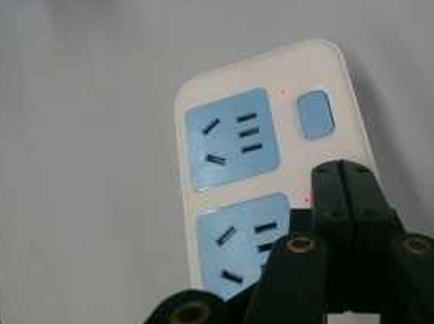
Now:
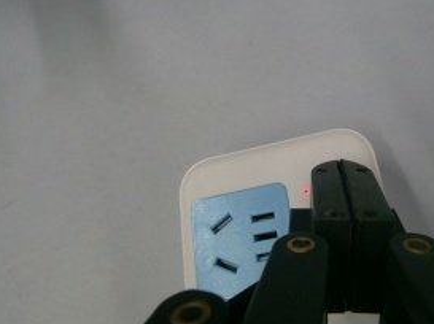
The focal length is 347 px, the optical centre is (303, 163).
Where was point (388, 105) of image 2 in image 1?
[364, 32]
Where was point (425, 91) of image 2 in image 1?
[397, 17]
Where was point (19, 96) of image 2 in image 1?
[34, 56]
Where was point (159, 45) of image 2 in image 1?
[157, 1]
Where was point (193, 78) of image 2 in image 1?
[188, 27]
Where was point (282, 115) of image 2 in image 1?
[268, 50]
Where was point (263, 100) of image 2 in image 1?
[251, 39]
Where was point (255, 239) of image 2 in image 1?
[240, 136]
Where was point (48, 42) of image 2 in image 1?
[58, 8]
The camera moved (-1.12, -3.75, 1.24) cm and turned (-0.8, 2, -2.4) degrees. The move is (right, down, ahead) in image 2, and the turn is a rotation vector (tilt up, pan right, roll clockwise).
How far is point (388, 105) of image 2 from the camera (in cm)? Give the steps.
In image 1: (364, 32)
Lens distortion: small
Corrected for the turn = (364, 32) rotated by (0.8, -2, 2.4) degrees = (357, 30)
Shift in y = 30 − 105 = -75 px
Pixels from centre = 30 − 163 = -133 px
Depth = (focal length × move down − pixels from centre × move ahead) / shift = (347 × (-3.75) − (-133) × 1.24) / (-75) = (-1301.25 − (-164.92)) / (-75) = -1136.33 / (-75) = 15.2 cm
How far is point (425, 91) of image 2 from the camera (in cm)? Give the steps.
In image 1: (397, 17)
Lens distortion: small
Corrected for the turn = (397, 17) rotated by (0.8, -2, 2.4) degrees = (391, 16)
Shift in y = 16 − 91 = -75 px
Pixels from centre = 16 − 163 = -147 px
Depth = (focal length × move down − pixels from centre × move ahead) / shift = (347 × (-3.75) − (-147) × 1.24) / (-75) = (-1301.25 − (-182.28)) / (-75) = -1118.97 / (-75) = 14.9 cm
